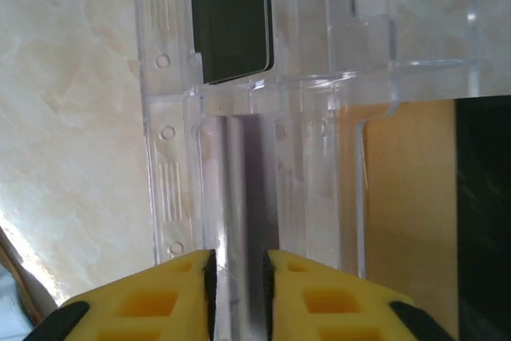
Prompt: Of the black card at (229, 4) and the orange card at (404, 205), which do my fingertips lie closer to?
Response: The orange card.

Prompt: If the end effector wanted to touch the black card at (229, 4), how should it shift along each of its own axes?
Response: Left 0.1 inches / up 2.5 inches / forward 2.3 inches.

